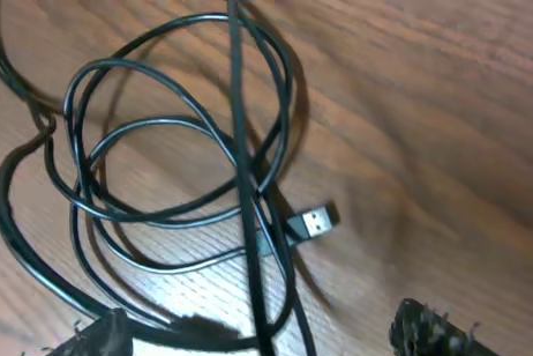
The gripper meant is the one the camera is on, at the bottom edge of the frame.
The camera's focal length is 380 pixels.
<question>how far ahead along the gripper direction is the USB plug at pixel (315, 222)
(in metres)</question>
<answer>Roughly 0.100 metres</answer>
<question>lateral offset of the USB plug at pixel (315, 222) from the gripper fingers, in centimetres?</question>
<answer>Right 3.2 centimetres</answer>
